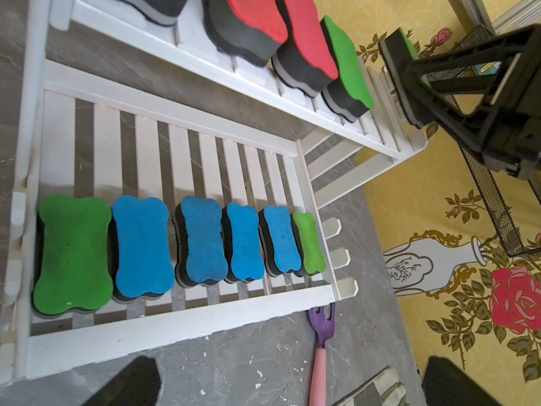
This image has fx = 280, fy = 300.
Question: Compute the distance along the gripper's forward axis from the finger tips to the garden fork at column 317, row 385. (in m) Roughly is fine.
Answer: That'd be 0.21 m.

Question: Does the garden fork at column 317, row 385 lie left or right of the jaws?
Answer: right

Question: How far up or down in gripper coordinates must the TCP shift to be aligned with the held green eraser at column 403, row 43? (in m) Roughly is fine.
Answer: The gripper should go 0.10 m up.

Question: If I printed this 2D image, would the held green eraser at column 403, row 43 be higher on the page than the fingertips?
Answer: Yes.

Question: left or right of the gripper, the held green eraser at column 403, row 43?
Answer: right

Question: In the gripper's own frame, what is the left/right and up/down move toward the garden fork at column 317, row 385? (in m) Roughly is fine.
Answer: Shift 0.05 m right and 0.33 m down.

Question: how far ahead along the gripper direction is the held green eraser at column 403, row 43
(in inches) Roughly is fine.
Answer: Something like 7 in.

